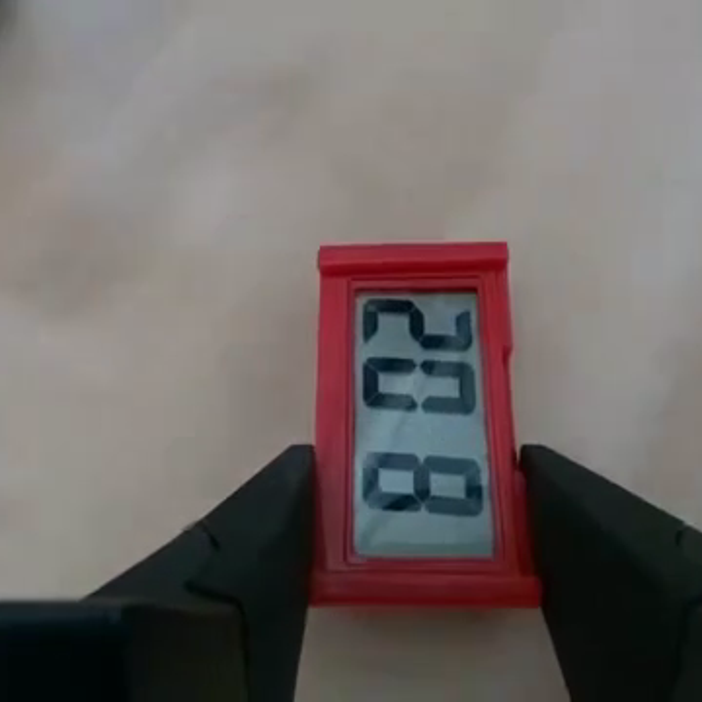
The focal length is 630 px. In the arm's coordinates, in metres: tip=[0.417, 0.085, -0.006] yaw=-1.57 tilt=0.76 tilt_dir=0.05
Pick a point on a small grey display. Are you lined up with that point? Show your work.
Small grey display: pixel (422, 507)
Spot straight below the gripper: (414, 468)
Gap right in the picture ~ 0.001 m
Gap up in the picture ~ -0.009 m
Picture right, in the arm's axes = (cos(yaw), sin(yaw)) = (cos(-1.57), sin(-1.57)) = (0.001, -1.000)
Picture up, in the arm's axes = (-sin(yaw), cos(yaw)) = (1.000, 0.001)
Move = gap right * picture right + gap up * picture up = 0.001 * (0.001, -1.000) + (-0.009) * (1.000, 0.001) = (-0.009, -0.001) m
New position = tip + move = (0.417, 0.085) + (-0.009, -0.001) = (0.408, 0.084) m
Length of the move = sqrt((-0.009)**2 + (-0.001)**2) = 0.009 m
Lined up (within 0.02 m)? 0.009 < 0.02, so yes
